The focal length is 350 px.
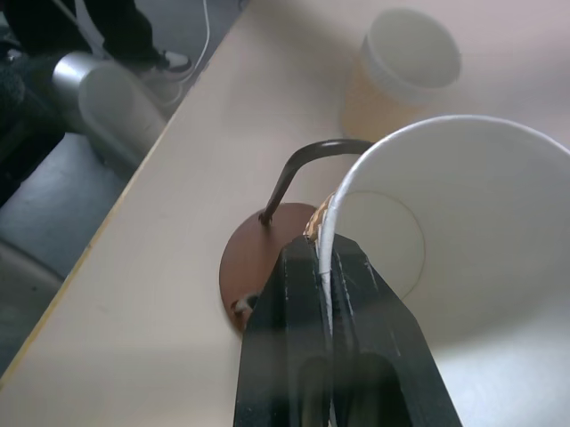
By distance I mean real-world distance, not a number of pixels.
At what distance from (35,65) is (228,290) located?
338mm

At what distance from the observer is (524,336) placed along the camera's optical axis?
116 millimetres

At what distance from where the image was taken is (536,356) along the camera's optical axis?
0.11 metres

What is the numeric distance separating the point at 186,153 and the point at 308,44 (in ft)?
0.55

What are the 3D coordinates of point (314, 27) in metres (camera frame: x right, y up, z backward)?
(0.034, 0.184, -0.346)

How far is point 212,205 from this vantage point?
26.0cm

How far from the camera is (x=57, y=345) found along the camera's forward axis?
0.21 m

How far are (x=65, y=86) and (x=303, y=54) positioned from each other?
0.26m

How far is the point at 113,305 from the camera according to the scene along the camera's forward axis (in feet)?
0.74

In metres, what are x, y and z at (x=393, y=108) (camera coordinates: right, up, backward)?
(0.082, 0.076, -0.256)

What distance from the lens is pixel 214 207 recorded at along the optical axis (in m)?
0.26

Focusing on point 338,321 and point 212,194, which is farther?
point 212,194

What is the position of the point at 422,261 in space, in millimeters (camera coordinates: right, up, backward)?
(63, -21, -155)

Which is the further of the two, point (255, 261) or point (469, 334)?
point (255, 261)

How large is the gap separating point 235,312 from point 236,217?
0.07 meters

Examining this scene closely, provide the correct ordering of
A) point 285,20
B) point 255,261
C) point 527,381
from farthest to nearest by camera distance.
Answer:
1. point 285,20
2. point 255,261
3. point 527,381

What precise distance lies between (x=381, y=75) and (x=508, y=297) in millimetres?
170

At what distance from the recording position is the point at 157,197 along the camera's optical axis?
25.5 centimetres

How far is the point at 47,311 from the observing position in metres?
0.22

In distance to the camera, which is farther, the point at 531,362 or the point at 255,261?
the point at 255,261

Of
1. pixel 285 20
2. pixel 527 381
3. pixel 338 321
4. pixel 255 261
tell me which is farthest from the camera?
pixel 285 20

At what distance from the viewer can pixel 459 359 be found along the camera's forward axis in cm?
12.5
